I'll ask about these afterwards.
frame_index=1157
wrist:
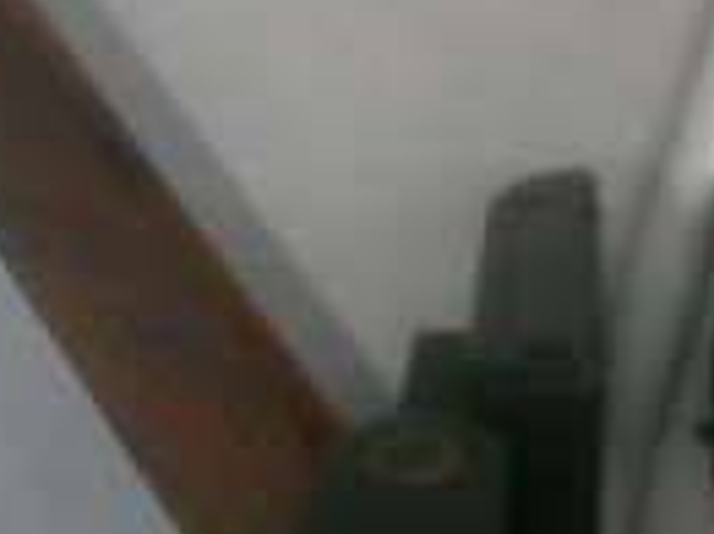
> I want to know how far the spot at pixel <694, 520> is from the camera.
It's roughly 10.3 centimeters from the lens.
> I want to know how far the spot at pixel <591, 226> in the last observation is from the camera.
Its depth is about 8.8 centimeters.
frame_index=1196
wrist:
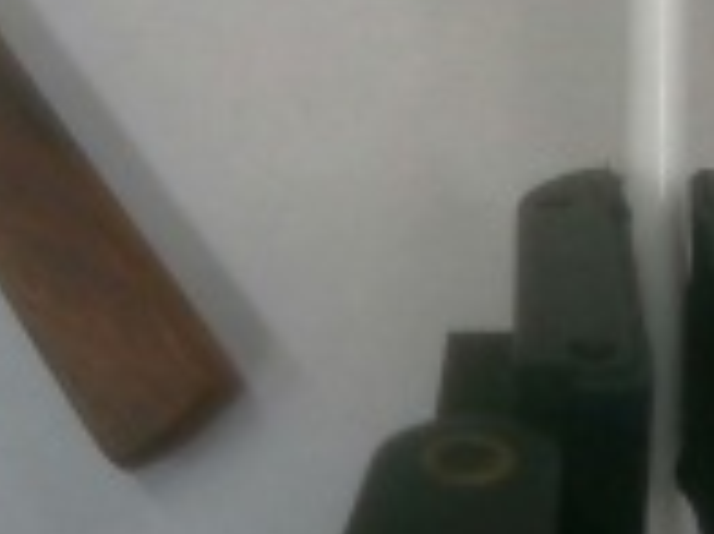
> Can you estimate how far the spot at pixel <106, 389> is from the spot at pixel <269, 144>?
Approximately 3.3 centimeters.
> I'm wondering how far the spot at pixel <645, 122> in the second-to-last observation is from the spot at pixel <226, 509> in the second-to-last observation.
Around 5.1 centimeters, point to point.
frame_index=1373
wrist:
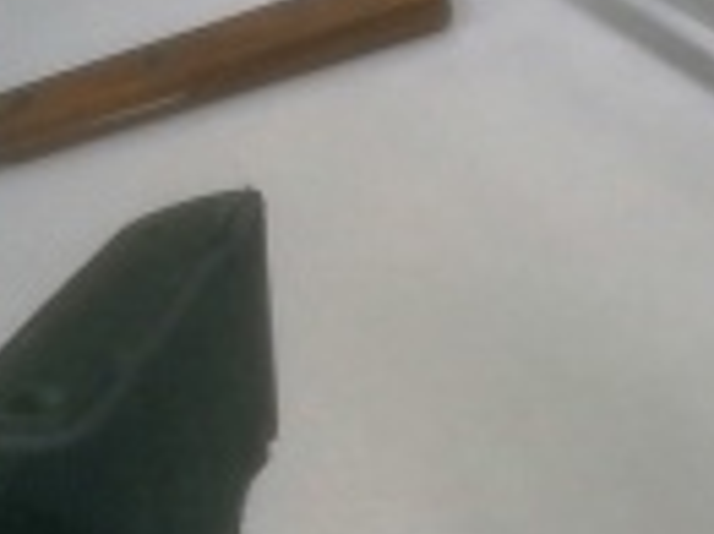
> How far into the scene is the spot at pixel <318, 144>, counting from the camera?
About 24.2 centimeters.
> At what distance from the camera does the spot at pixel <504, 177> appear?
It's 22.8 centimeters away.
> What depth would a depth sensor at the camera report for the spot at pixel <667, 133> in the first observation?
Somewhere near 10.8 centimeters.
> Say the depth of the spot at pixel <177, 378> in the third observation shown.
About 7.9 centimeters from the camera.
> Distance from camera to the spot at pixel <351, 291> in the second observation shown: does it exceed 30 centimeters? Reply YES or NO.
NO
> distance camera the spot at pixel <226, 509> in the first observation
Depth: 10.5 centimeters.
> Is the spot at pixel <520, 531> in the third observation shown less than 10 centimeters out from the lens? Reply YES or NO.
NO
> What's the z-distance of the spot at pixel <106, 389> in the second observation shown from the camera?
13.4 centimeters.
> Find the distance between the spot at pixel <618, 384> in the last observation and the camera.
20.0 centimeters.
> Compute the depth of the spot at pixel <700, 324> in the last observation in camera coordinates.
Roughly 20.2 centimeters.
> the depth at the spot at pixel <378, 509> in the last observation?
Maybe 19.8 centimeters.
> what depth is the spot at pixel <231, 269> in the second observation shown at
Maybe 14.4 centimeters.
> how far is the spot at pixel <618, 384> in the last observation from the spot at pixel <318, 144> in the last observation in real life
Just about 8.0 centimeters.
